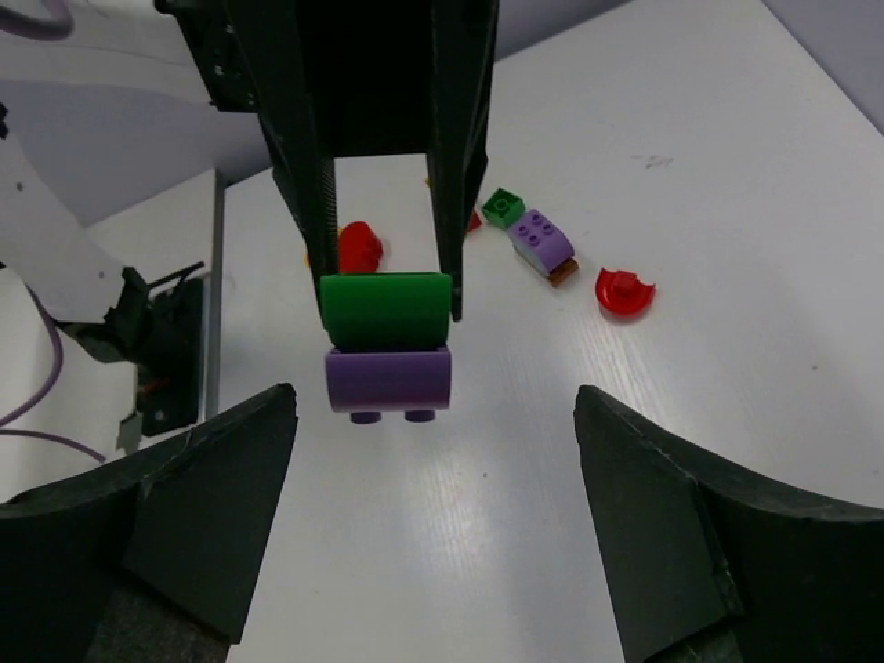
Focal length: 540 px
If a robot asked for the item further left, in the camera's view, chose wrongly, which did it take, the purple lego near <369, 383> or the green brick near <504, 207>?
the green brick
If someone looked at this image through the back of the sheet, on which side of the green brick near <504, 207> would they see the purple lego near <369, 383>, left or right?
right
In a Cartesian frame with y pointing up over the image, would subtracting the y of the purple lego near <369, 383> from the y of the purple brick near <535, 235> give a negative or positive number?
positive
